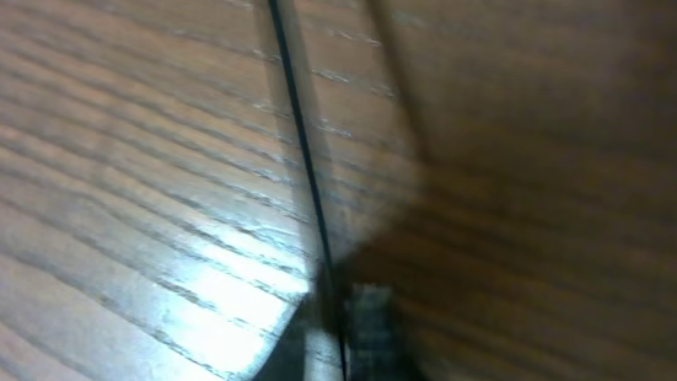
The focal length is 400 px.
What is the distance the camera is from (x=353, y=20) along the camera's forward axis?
3.53 inches

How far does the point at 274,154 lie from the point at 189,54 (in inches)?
1.29

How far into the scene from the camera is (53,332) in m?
0.117

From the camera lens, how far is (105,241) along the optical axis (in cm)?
10.9

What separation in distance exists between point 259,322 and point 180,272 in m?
0.026

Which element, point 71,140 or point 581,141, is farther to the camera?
point 71,140

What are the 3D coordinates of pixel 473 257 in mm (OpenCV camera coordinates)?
(31, 15, 93)

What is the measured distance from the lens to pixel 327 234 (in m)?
0.098

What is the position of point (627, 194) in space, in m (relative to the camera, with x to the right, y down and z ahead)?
(0.061, 0.001, 0.085)

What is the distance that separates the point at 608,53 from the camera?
0.082 m

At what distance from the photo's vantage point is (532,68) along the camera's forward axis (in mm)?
85

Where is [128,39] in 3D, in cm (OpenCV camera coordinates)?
(-5.4, -3.8, 9.9)

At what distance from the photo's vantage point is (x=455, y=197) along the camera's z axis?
0.300 feet

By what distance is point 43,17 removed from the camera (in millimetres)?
103

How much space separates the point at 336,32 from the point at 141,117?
0.055m

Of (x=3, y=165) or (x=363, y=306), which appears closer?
(x=363, y=306)

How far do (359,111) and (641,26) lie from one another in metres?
0.059

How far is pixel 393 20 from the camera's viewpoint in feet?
0.289

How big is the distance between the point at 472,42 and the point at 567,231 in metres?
0.046

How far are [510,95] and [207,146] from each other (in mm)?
72

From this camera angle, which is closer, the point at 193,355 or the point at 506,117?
the point at 506,117
